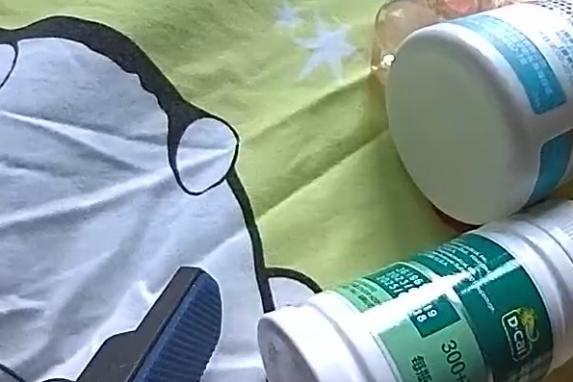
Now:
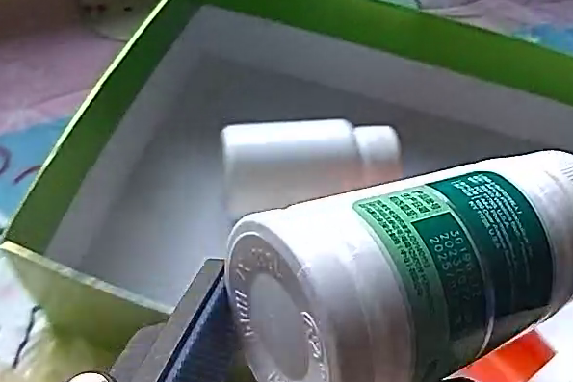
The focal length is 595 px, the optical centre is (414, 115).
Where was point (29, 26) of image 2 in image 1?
out of view
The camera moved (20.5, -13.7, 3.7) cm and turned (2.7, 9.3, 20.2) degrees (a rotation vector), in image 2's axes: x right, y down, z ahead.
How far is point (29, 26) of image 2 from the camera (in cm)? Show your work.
Same point in image 1: out of view, so can't triangulate
Depth by eye ≈ 33.5 cm
